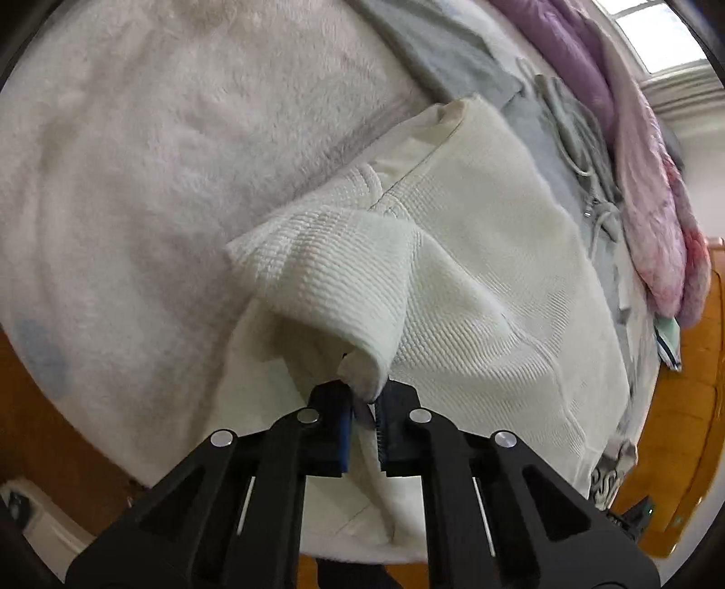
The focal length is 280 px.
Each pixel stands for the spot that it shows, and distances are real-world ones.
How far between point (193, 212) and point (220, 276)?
42mm

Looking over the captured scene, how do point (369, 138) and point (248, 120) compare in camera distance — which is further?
point (369, 138)

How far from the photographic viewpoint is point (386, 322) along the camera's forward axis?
98mm

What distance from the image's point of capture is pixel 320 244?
0.313 feet

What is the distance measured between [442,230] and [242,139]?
13.6cm

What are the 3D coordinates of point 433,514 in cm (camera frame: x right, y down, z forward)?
(1.6, 4.9, 4.6)

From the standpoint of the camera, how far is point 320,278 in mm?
90

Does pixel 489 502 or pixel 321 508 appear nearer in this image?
pixel 489 502

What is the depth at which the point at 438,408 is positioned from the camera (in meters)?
0.138

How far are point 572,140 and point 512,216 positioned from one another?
0.948ft

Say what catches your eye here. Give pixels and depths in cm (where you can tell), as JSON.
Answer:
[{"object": "grey hoodie", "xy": [453, 50]}, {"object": "cream ribbed sweater", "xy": [490, 254], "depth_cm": 16.2}, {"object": "bed", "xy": [136, 150]}]

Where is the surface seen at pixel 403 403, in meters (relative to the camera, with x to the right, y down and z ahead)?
(0.014, 0.038, 0.088)

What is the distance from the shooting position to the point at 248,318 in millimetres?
141

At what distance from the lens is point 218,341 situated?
0.461 ft

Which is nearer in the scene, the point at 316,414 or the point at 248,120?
the point at 316,414

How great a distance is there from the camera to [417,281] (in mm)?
134

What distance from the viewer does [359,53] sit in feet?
0.554

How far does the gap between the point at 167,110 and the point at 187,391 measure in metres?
0.185
